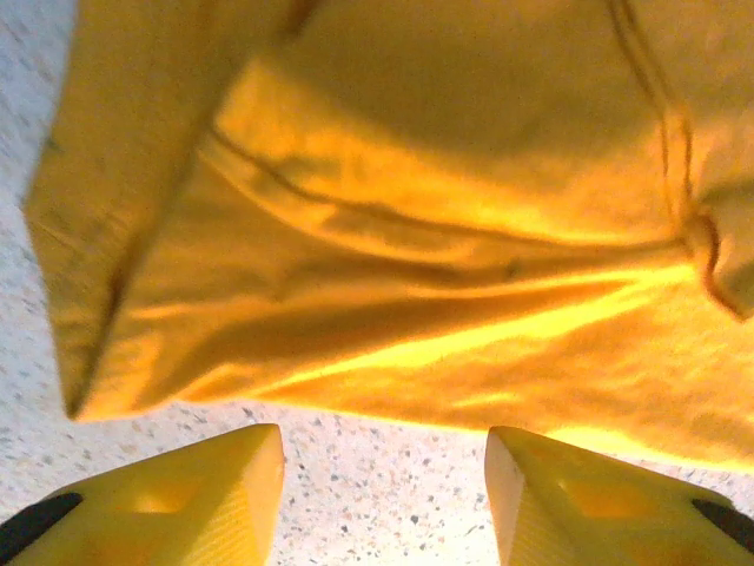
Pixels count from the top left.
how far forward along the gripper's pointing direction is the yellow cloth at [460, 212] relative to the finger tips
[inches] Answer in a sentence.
The remaining forward travel before the fingers are even with the yellow cloth at [460, 212] is 1.9 in.
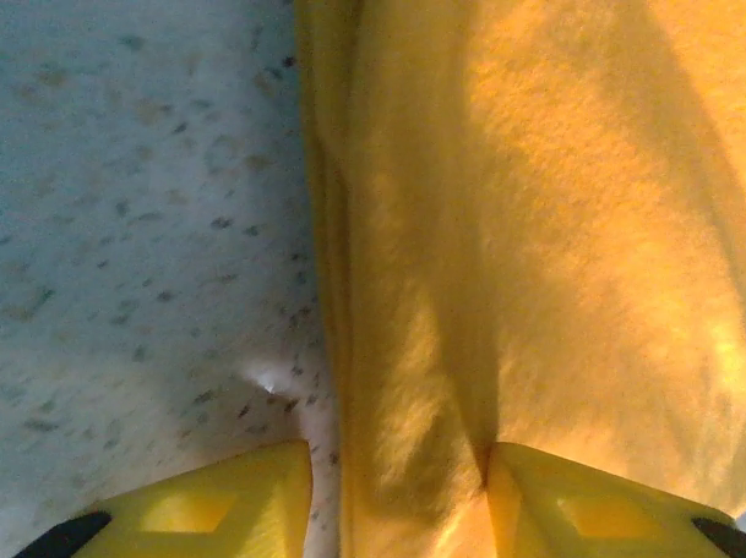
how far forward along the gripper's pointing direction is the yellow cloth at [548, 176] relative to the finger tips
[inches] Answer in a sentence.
The remaining forward travel before the fingers are even with the yellow cloth at [548, 176] is 1.0 in.
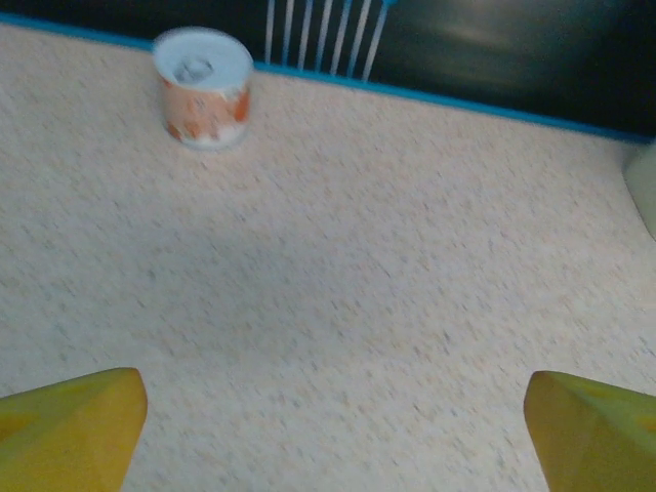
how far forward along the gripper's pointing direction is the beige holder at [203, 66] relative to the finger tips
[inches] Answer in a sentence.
The remaining forward travel before the fingers are even with the beige holder at [203, 66] is 10.5 in.
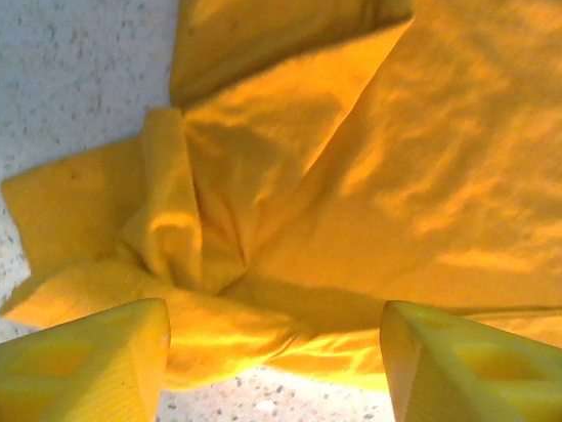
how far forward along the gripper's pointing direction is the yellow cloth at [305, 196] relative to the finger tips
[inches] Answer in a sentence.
The remaining forward travel before the fingers are even with the yellow cloth at [305, 196] is 3.9 in.
